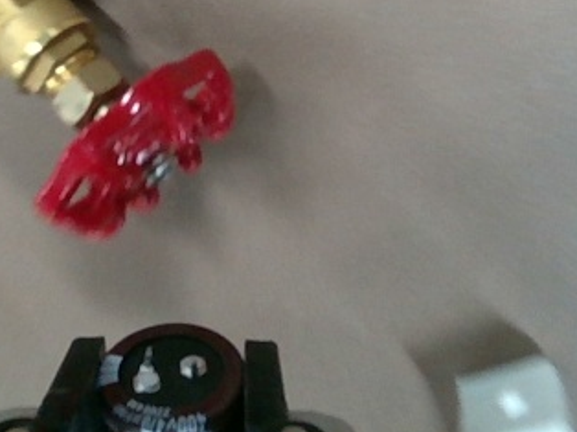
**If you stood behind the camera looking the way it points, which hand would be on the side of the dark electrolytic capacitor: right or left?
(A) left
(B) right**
(A) left

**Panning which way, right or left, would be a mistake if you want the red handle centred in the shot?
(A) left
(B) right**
(B) right

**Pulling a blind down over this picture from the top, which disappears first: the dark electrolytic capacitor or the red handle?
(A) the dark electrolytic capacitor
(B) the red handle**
(B) the red handle

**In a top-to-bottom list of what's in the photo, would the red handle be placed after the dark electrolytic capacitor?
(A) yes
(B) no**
(B) no

